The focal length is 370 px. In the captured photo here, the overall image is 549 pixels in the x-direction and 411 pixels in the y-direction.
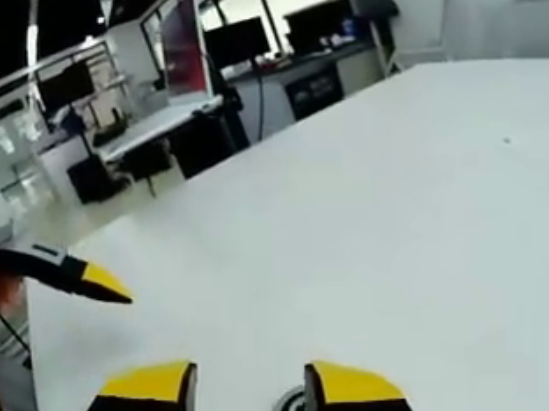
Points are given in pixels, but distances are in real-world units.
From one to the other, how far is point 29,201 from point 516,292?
4.759 m

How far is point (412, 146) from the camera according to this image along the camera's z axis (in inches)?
19.75

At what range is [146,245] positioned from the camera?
472mm

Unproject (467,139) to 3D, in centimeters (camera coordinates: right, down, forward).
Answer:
(26.7, -8.7, 46.1)

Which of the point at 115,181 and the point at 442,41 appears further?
the point at 115,181

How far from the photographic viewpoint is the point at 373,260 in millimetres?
308

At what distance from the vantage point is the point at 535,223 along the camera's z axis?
0.267m

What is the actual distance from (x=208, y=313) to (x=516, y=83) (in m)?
0.713

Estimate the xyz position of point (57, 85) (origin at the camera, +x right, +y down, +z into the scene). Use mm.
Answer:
(-2004, -1098, 2899)

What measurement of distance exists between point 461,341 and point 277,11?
13.393 ft

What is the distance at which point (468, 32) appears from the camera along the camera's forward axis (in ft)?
5.945

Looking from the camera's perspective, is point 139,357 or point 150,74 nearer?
point 139,357

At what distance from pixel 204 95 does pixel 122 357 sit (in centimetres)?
54.2

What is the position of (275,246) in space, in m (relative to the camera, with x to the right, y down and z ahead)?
(0.001, 0.042, 0.377)

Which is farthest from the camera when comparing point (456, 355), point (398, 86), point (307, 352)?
point (398, 86)

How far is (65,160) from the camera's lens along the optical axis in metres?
3.154

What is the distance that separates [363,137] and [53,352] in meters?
0.534

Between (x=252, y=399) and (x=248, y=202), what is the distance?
1.025 ft

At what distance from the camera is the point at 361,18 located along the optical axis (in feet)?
7.362

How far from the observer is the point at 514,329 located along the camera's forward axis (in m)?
0.193

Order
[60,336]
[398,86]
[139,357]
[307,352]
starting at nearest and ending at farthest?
[307,352] → [139,357] → [60,336] → [398,86]

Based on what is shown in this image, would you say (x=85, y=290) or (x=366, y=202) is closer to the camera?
(x=85, y=290)

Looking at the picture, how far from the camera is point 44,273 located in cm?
27.3
